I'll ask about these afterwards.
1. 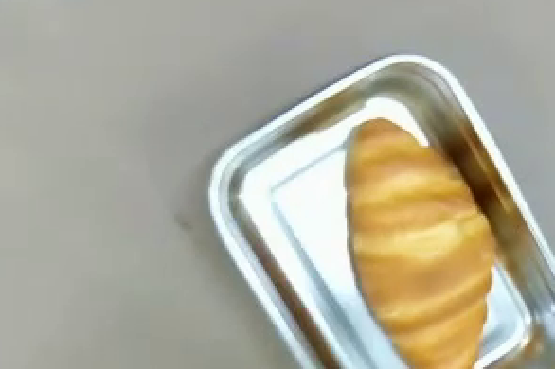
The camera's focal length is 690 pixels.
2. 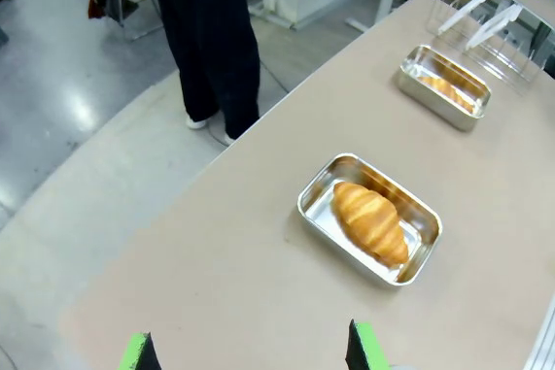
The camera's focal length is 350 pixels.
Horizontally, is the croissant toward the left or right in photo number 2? Right
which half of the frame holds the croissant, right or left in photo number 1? Right
